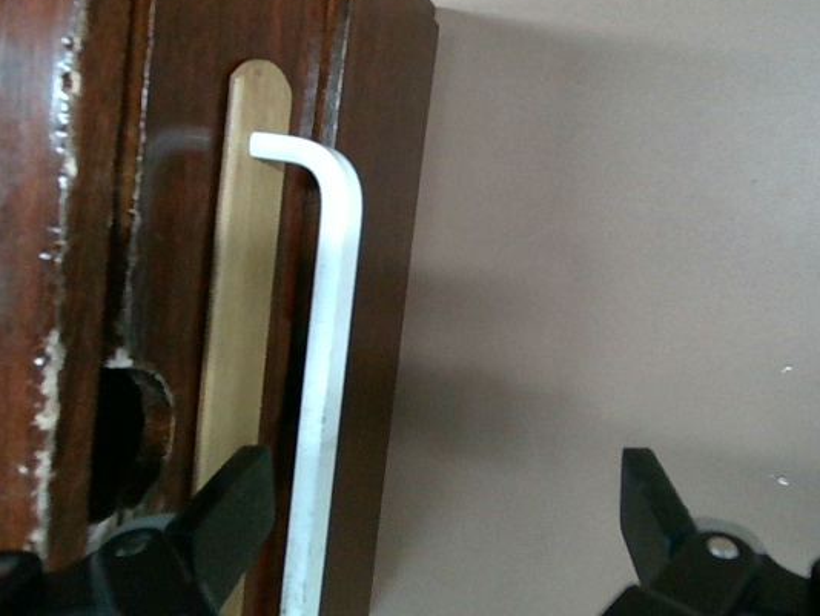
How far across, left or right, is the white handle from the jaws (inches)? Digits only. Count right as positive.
-1.2
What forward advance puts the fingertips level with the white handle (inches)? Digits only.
0.4
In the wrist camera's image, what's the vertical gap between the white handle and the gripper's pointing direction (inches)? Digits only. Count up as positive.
+2.9
